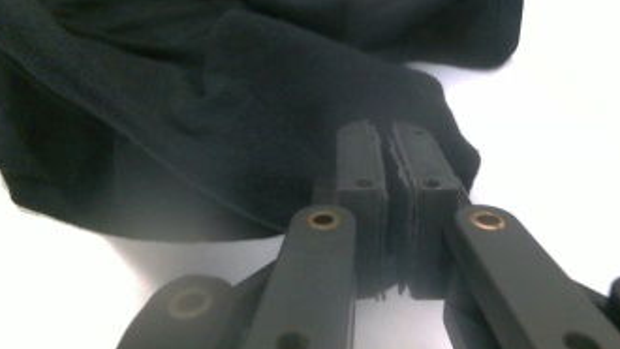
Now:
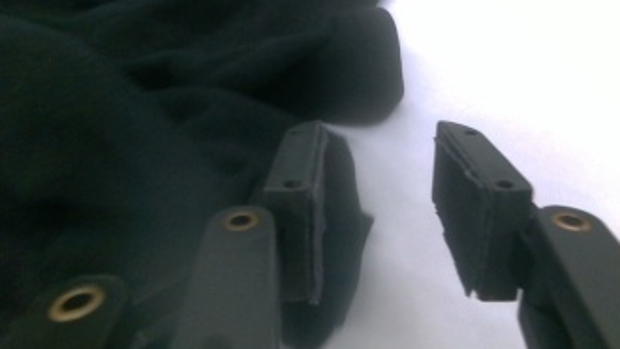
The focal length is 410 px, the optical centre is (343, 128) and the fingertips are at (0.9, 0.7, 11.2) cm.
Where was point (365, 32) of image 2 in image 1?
out of view
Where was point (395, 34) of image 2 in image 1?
out of view
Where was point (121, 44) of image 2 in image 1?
out of view
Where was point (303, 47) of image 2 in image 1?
out of view
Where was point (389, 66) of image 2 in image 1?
[514, 18]
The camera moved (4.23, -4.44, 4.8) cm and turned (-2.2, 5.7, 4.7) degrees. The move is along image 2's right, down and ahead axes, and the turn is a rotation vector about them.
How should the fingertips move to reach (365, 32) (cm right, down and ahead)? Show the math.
Match in image 1: out of view, so can't triangulate
Depth by eye ≈ 16.5 cm
Right of the camera = (x - centre x) × depth / focal length = (365 - 343) × 16.5 / 410 = 0.9 cm
Down from the camera = (y - centre y) × depth / focal length = (32 - 128) × 16.5 / 410 = -3.9 cm
From the fingertips = (right, down, depth) - fingertips = (0.9, -3.9, 16.5) - (0.9, 0.7, 11.2) = (0.0, -4.6, 5.3) cm
Would the fingertips close on that exact spot? no
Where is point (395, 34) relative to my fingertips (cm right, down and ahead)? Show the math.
Match in image 1: out of view, so can't triangulate
Depth by eye ≈ 16.9 cm
Right of the camera = (x - centre x) × depth / focal length = (395 - 343) × 16.9 / 410 = 2.1 cm
Down from the camera = (y - centre y) × depth / focal length = (34 - 128) × 16.9 / 410 = -3.9 cm
From the fingertips = (right, down, depth) - fingertips = (2.1, -3.9, 16.9) - (0.9, 0.7, 11.2) = (1.2, -4.6, 5.7) cm
Would the fingertips close on that exact spot? no
